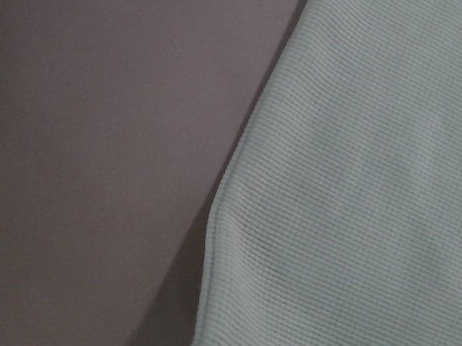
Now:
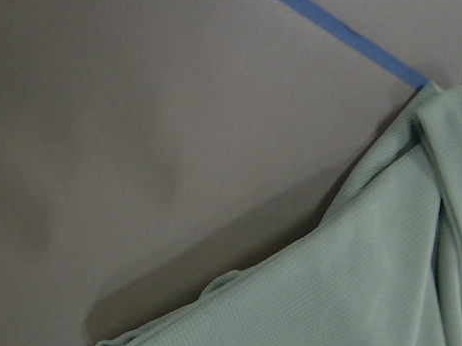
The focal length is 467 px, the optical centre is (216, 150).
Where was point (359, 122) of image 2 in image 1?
out of view
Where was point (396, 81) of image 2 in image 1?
out of view
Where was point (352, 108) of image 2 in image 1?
out of view
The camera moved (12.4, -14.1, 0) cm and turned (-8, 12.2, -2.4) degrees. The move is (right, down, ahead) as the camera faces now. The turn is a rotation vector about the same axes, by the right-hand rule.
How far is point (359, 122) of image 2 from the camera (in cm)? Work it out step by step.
Same point in image 1: out of view, so can't triangulate
Depth by eye ≈ 26.5 cm
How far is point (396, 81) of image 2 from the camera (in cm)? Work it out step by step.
Same point in image 1: out of view, so can't triangulate
Depth by eye ≈ 27.3 cm
